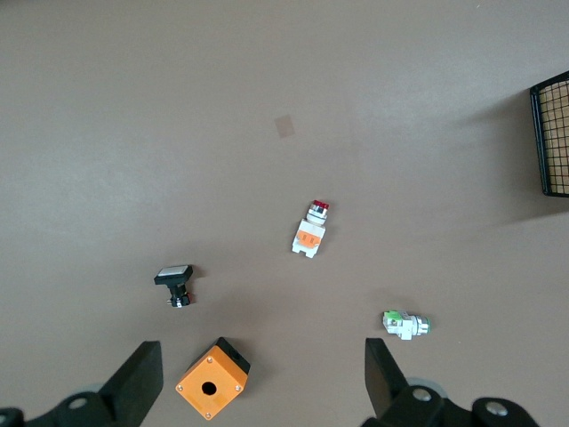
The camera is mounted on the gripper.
Prompt: Looking at this photo, what's the depth of the orange box seen at [214, 380]?
Response: About 492 millimeters.

Prompt: Tell me whether the orange box seen at [214, 380] is left or right of the end effector.
Response: Left.

Prompt: Point the gripper at the orange box seen at [214, 380]: going by the camera picture, up or down?
Response: Down.

